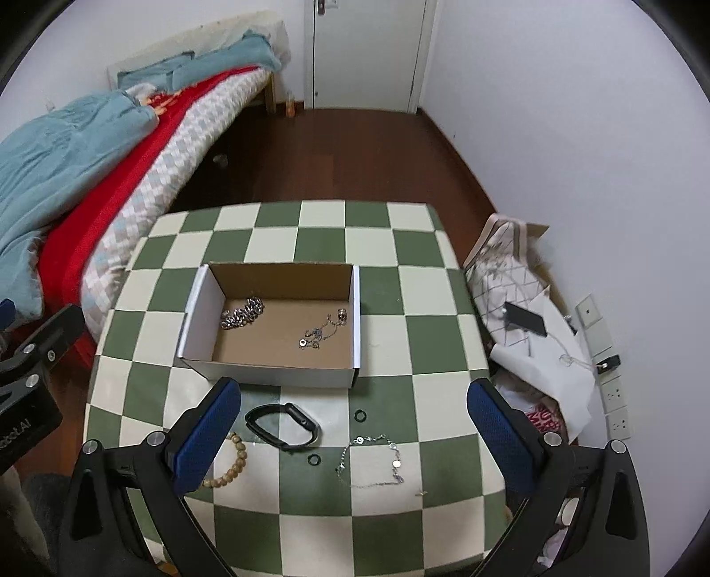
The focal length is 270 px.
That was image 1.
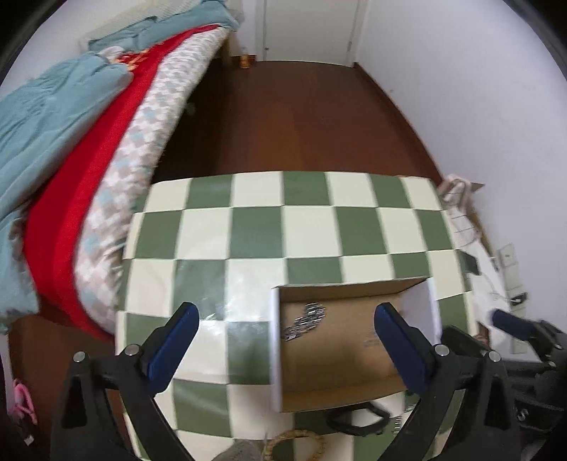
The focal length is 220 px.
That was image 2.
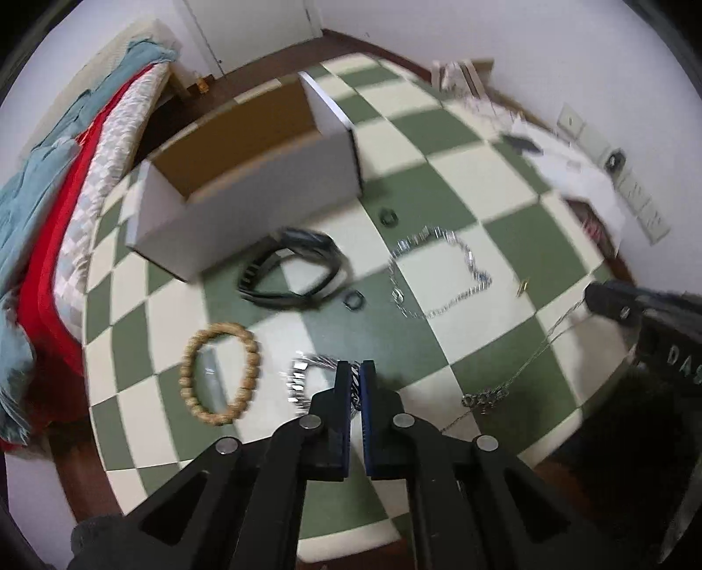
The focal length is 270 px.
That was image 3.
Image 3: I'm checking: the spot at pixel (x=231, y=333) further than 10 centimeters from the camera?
yes

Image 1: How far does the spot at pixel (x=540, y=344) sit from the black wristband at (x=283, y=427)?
65 centimeters

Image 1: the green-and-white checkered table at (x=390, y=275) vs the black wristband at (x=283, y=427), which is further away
the green-and-white checkered table

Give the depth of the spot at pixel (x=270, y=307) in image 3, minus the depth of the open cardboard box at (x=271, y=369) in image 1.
-5 centimeters

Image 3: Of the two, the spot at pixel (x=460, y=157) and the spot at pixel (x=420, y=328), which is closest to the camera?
the spot at pixel (x=420, y=328)

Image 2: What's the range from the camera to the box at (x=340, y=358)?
23 centimeters

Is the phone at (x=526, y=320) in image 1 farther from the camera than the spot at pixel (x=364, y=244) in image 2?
yes

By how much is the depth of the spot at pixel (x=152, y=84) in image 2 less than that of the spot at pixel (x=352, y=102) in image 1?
133 centimeters

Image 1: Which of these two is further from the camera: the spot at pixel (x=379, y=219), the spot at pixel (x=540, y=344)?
the spot at pixel (x=540, y=344)

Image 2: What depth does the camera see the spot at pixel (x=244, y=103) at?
114 centimeters

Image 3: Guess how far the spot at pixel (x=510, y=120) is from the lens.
54 centimeters

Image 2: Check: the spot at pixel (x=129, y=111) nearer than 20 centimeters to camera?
no

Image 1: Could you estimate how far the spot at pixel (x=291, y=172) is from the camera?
124 centimeters

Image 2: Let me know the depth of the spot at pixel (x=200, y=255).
27 centimeters

